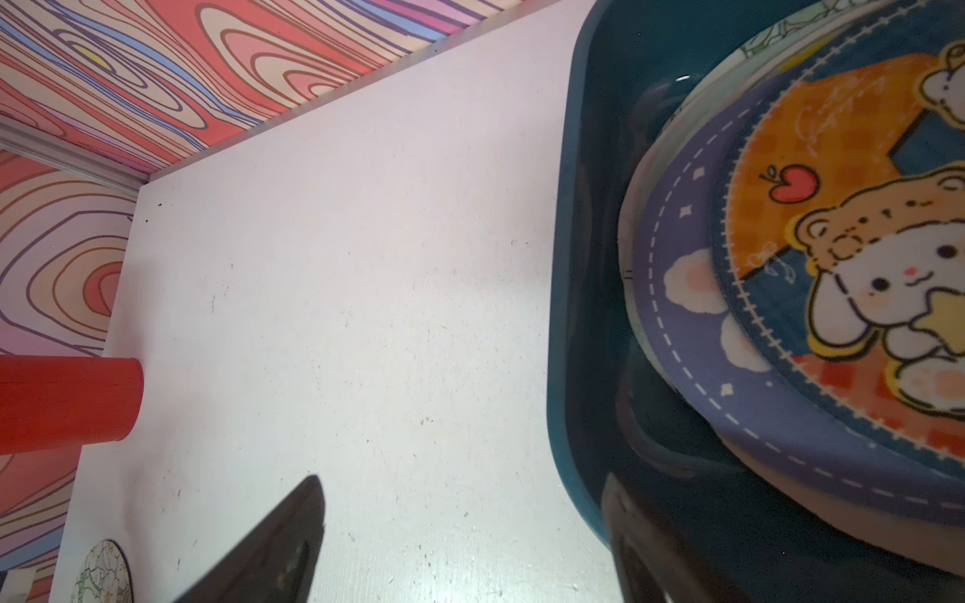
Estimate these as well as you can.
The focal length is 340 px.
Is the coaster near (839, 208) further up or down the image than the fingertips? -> The coaster near (839, 208) is further up in the image.
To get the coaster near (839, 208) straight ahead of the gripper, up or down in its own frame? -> Move the gripper up.
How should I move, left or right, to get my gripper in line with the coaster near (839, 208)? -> Right for the coaster near (839, 208).
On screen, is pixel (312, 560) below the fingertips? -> Yes.
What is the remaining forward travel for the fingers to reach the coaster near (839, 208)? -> 7.5 centimetres more.
